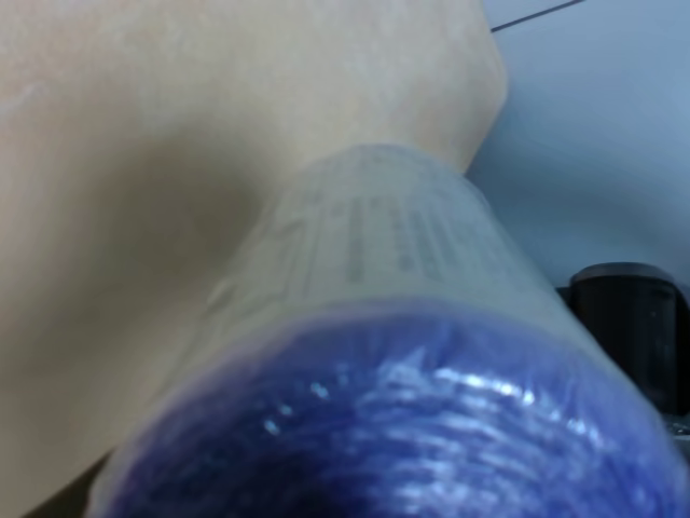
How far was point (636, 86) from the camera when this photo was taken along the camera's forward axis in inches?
19.56

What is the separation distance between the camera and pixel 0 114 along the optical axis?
0.215 m

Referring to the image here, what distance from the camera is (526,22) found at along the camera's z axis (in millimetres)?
512

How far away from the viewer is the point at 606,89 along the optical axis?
509mm

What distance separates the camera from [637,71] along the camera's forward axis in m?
0.490

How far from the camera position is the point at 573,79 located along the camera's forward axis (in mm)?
518
